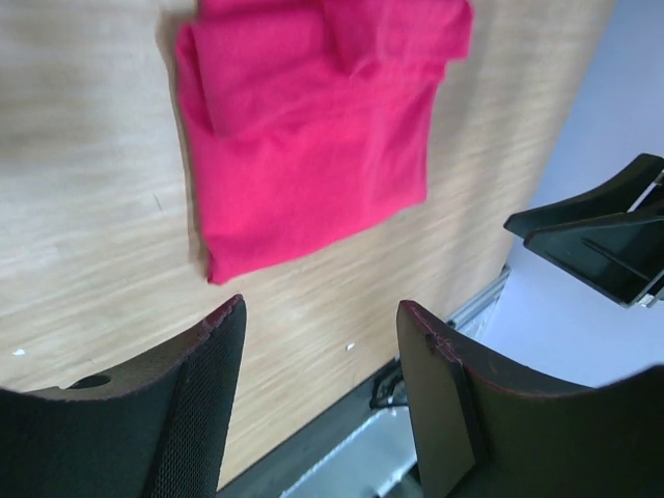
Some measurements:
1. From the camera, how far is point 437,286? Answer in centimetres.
Point 437,286 sits 56.2 centimetres from the camera.
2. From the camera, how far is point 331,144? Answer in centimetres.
Point 331,144 sits 25.5 centimetres from the camera.
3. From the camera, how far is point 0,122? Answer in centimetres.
Point 0,122 sits 15.0 centimetres from the camera.
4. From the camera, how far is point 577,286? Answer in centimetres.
Point 577,286 sits 71.4 centimetres from the camera.
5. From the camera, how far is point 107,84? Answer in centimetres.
Point 107,84 sits 16.9 centimetres from the camera.
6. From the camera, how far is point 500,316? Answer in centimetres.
Point 500,316 sits 84.8 centimetres from the camera.
